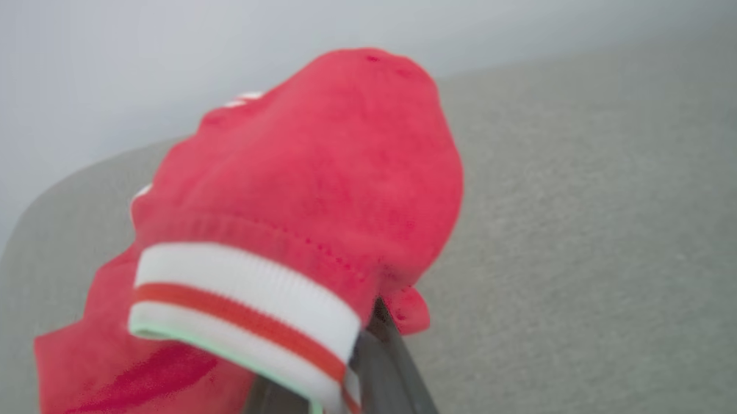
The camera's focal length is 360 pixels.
In camera coordinates, the point at (x=129, y=67) has a depth of 36.6 cm.
The point at (x=17, y=332) sits 23.1 cm from the camera.
From where the picture was taken, the point at (x=532, y=305) is about 20.4 cm away.
Between the point at (x=468, y=48) and the point at (x=610, y=318), the one more in the foreground is the point at (x=610, y=318).
